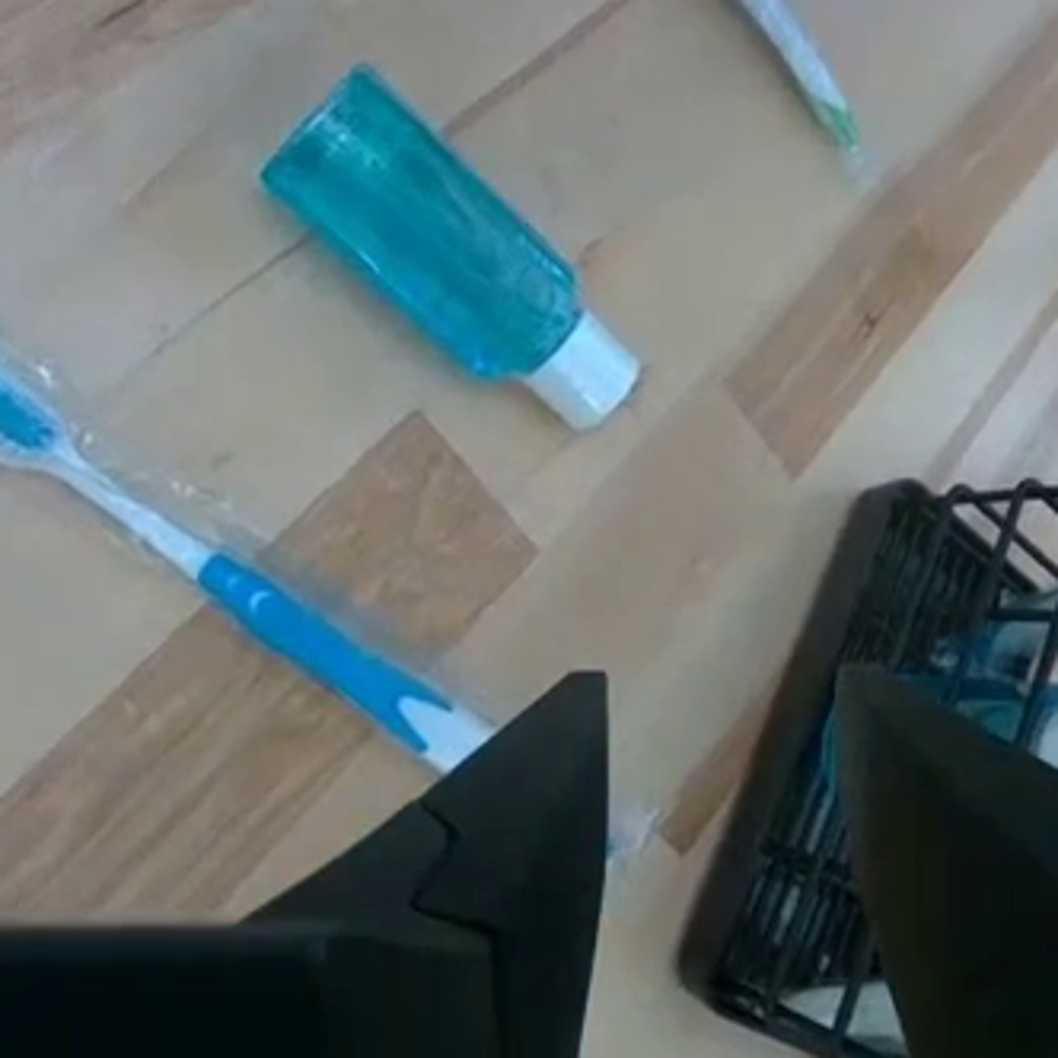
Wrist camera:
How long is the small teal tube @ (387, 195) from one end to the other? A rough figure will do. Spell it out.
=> nine centimetres
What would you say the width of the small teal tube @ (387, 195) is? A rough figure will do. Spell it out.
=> three centimetres
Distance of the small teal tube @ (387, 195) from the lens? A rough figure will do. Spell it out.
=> twenty-two centimetres
